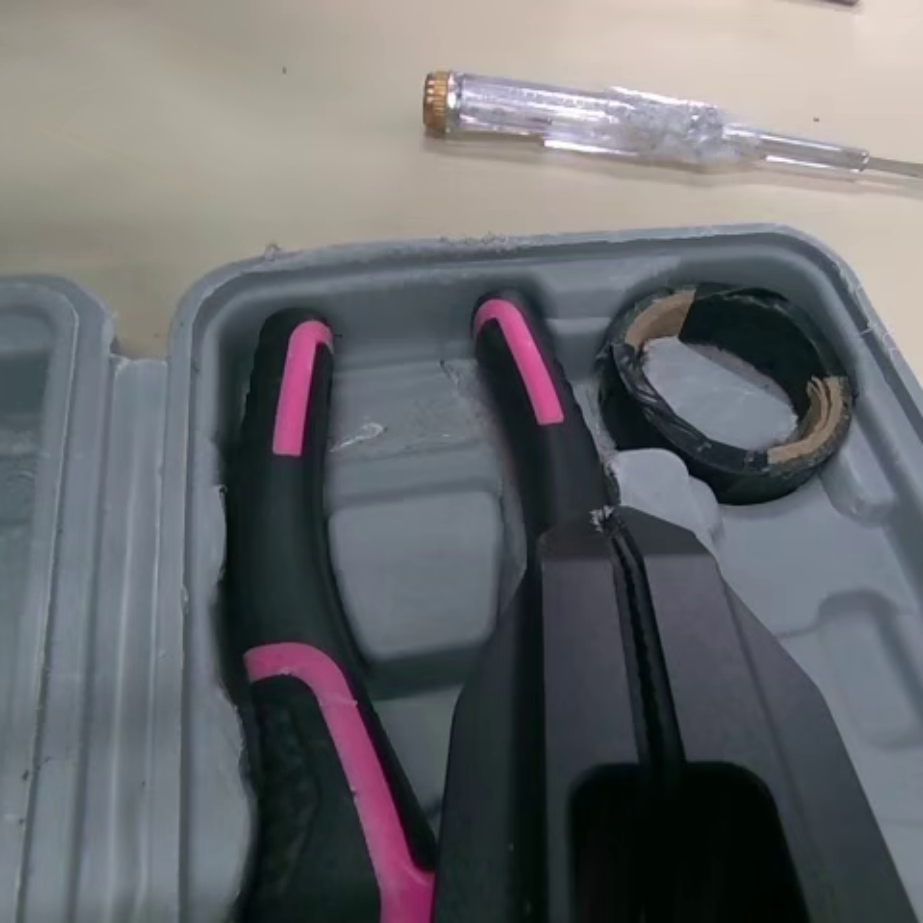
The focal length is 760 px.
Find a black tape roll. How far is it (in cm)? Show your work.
Pixel: (754, 325)
Endpoints: (611, 323), (836, 444)
Span in the image = sqrt((836 - 611)^2 + (444 - 323)^2) = 255 px
True span ≈ 4.5 cm
Depth = focal length * true span / span in the image = 760 * 4.5 / 255 = 13.4 cm
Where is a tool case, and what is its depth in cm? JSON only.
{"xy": [79, 789], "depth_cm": 8.6}
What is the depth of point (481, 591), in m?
0.120
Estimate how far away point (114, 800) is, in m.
0.086
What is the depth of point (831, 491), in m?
0.135
